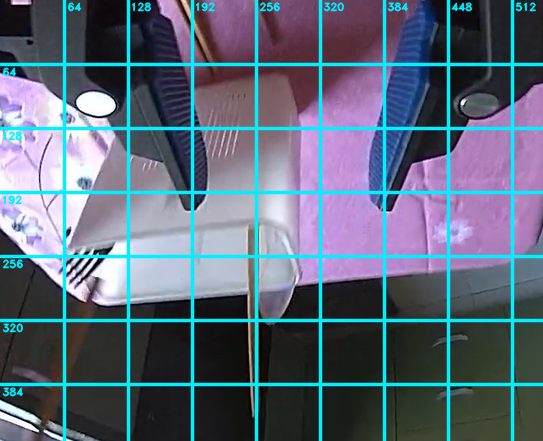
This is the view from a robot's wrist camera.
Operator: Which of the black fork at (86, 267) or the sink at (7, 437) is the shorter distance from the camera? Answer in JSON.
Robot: {"answer": "black fork"}
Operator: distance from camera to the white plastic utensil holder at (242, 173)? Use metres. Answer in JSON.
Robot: {"answer_m": 0.286}
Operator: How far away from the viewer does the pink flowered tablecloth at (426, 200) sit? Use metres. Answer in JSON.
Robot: {"answer_m": 0.455}
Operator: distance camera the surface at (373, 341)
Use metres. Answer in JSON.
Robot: {"answer_m": 1.943}
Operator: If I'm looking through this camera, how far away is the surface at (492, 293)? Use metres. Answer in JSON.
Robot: {"answer_m": 1.786}
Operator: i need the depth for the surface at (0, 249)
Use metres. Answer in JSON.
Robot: {"answer_m": 0.965}
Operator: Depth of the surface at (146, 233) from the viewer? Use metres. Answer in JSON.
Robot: {"answer_m": 0.273}
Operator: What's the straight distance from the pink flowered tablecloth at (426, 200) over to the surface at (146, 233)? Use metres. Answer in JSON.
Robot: {"answer_m": 0.287}
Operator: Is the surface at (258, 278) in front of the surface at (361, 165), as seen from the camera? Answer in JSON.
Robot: {"answer": true}
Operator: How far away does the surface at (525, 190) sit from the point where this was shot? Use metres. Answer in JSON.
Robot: {"answer_m": 0.426}
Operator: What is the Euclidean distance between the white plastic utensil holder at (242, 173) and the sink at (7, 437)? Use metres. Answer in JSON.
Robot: {"answer_m": 1.323}
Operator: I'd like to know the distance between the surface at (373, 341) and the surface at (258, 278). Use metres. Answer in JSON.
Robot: {"answer_m": 1.766}
